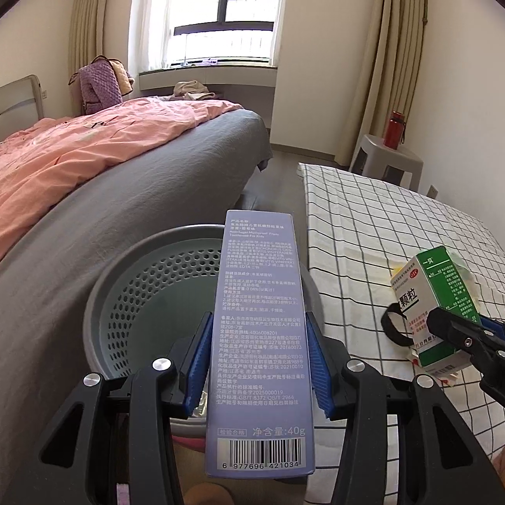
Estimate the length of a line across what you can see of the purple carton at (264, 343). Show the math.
Physical size ~ 4.2 cm
Endpoints: (212, 344), (307, 343)
Size in pixels = sqrt((307 - 212)**2 + (344 - 343)**2) = 95 px
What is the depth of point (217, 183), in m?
0.63
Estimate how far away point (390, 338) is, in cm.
24.3
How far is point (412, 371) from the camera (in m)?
0.21
